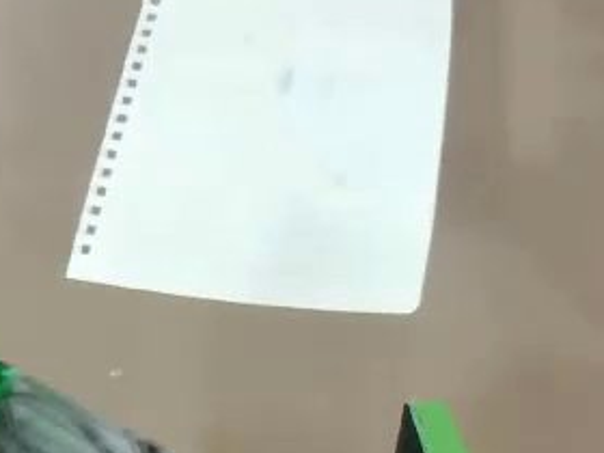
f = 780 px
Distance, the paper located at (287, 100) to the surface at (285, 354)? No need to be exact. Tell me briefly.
Roughly 27 cm.
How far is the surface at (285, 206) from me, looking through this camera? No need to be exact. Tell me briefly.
Close to 28 cm.
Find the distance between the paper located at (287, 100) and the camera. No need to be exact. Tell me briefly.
It's 30 cm away.
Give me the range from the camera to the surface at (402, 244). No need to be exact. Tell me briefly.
Maybe 27 cm.
